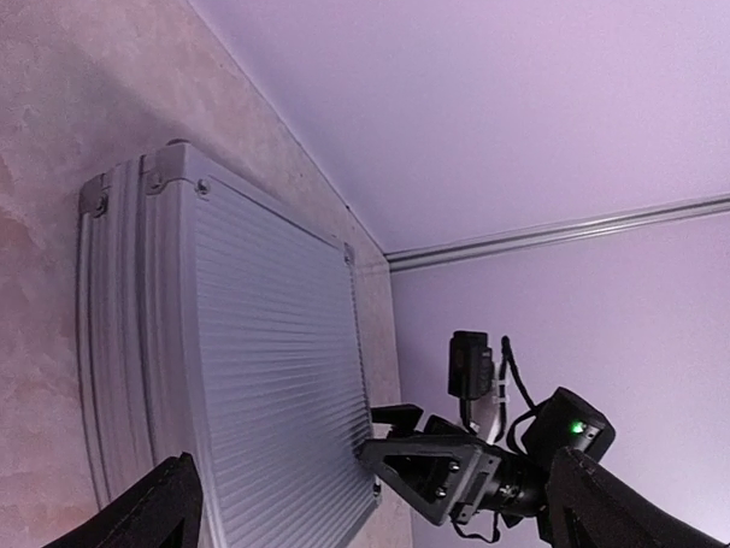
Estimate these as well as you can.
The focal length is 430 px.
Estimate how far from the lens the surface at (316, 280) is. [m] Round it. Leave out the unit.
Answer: 0.26
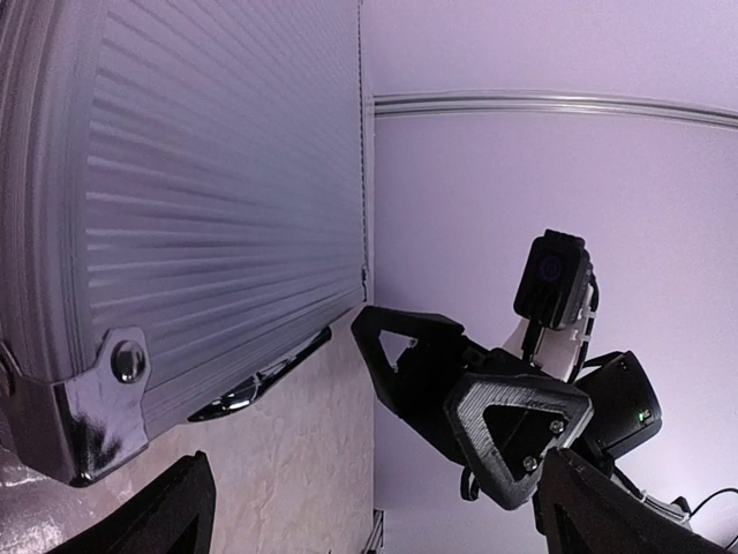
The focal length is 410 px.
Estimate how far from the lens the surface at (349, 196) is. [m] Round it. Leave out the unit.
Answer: 0.19
